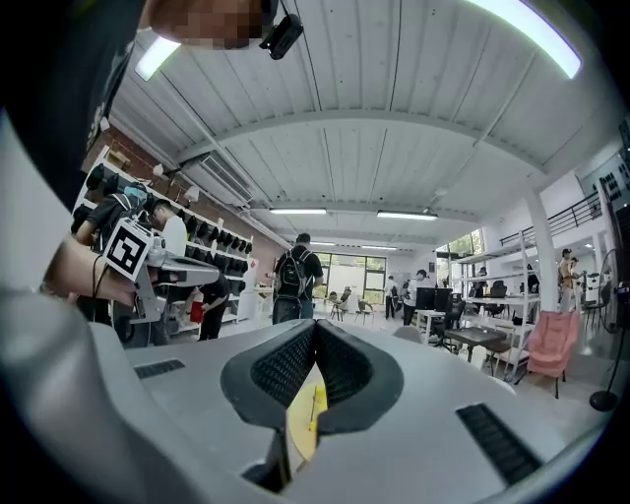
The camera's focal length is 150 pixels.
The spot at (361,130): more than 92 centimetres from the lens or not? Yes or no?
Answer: Yes
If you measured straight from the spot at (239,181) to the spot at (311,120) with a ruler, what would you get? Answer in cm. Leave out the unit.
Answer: 201
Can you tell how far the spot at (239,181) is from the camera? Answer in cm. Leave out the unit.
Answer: 262
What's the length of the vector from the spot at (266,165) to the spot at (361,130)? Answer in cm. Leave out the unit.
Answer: 163
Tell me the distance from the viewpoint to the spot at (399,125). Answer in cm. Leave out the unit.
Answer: 112
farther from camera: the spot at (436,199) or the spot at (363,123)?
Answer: spot at (436,199)
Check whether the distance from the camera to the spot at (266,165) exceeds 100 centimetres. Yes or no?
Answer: Yes
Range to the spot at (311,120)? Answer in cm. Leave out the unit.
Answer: 126
